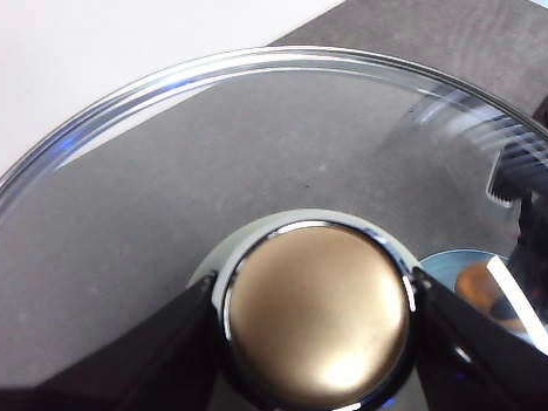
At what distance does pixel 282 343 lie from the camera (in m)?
0.101

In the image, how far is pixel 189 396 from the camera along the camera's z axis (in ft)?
0.343

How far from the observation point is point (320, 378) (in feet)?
0.323

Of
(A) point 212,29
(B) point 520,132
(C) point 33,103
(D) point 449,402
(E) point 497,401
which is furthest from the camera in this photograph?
(A) point 212,29

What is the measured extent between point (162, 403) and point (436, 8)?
40.38 inches

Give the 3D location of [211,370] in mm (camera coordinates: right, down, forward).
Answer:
(-13, 35, 116)

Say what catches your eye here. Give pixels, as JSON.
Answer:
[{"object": "lid", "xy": [144, 166]}]

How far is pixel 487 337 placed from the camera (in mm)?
92

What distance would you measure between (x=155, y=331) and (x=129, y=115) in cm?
10.5

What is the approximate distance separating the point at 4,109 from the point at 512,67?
2.499 feet

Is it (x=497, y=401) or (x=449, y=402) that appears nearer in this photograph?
(x=497, y=401)

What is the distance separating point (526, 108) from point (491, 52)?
0.479 feet

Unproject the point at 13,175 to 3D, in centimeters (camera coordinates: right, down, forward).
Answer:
(-8.0, -1.0, 17.2)

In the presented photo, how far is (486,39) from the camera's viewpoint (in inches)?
35.62

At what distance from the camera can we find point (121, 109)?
0.184 metres

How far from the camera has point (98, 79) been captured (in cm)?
77.2

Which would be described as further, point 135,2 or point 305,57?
point 135,2

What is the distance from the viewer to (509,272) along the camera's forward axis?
0.254 metres
